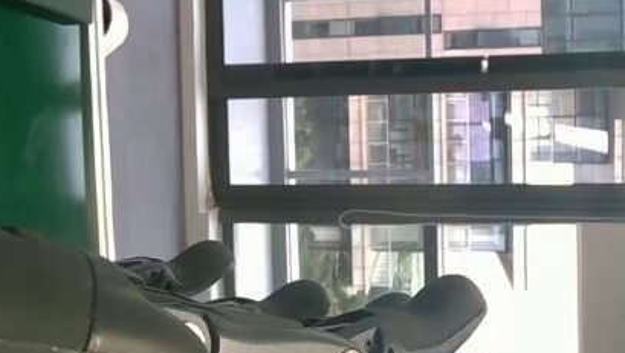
- Compute the depth of the spot at pixel <556, 176> in camera coordinates. (Unit: m) Leave out the unit.
= 2.00
- Which one is more in the foreground, the spot at pixel <613, 268> or the spot at pixel <347, 275>?
= spot at pixel <613, 268>
- Less than 3 m between the lens and the spot at pixel <454, 107>? Write 1 for yes and 0 for no.
= 1
- Is the distance from the camera to the spot at pixel <226, 37> smaller than the distance from the camera to the spot at pixel <3, 113>? Write 1 for yes and 0 for no.
= 0
- How much distance separates the camera from the spot at pixel <534, 182>? (Unit: m) Leave out the unit.
= 2.02
